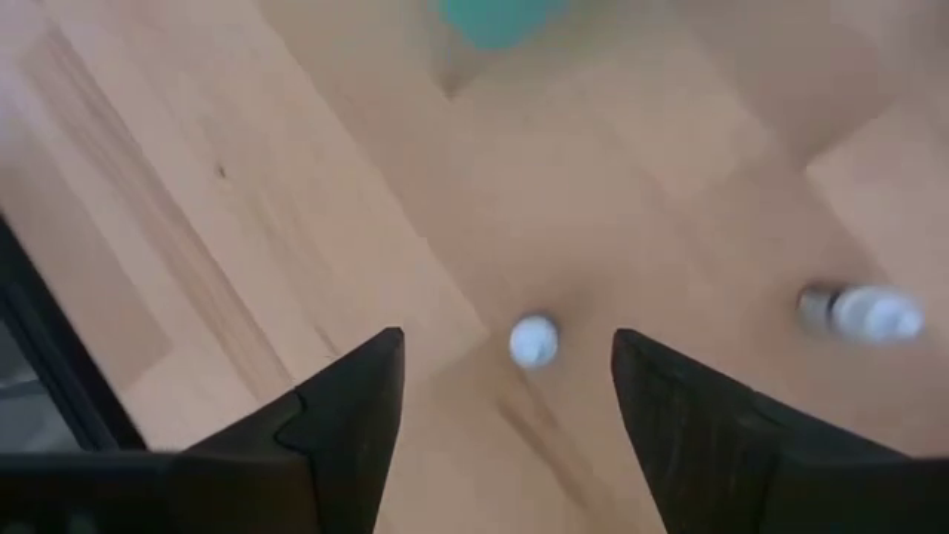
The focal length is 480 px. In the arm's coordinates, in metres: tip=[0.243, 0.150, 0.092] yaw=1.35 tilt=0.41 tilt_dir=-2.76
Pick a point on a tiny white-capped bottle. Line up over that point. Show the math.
Tiny white-capped bottle: at (533, 340)
Going straight down, the gripper lands at: (554, 304)
Gap right in the image ≈ -0.005 m
Gap up in the image ≈ -0.009 m
Image right, in the arm's axes = (cos(yaw), sin(yaw)) = (cos(1.35), sin(1.35)) = (0.219, 0.976)
Image up, in the arm's axes = (-sin(yaw), cos(yaw)) = (-0.976, 0.219)
Move = gap right * image right + gap up * image up = -0.005 * (0.219, 0.976) + (-0.009) * (-0.976, 0.219) = (0.008, -0.007) m
Goal = tip + move = (0.243, 0.150) + (0.008, -0.007) = (0.251, 0.143) m
Distance to move = sqrt(0.008^2 + (-0.007)^2) = 0.011 m
Lined up before the move (within 0.02 m)? 0.011 < 0.02, so yes
